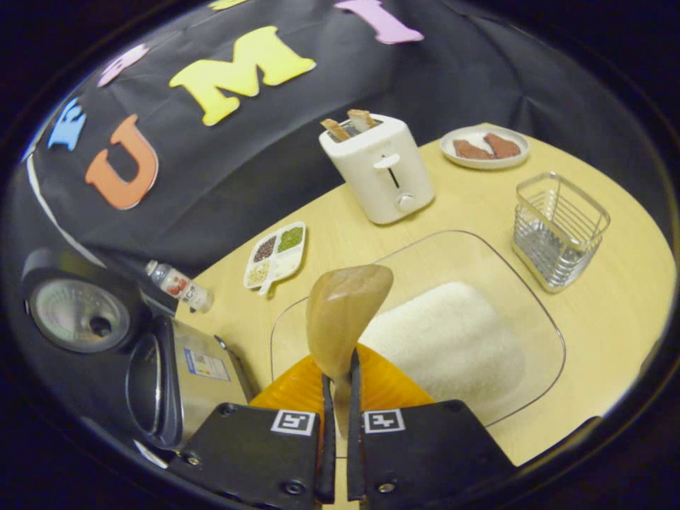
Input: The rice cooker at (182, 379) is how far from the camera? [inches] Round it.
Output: Roughly 7 in from the viewpoint.
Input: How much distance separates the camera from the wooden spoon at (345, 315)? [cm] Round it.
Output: 9 cm.
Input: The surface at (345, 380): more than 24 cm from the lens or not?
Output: no
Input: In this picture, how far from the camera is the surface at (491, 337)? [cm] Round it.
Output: It's 19 cm away.
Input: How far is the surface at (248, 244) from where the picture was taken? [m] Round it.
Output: It's about 0.62 m away.
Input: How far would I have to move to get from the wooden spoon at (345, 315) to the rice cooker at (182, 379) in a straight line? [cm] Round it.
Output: Best guess: 24 cm.
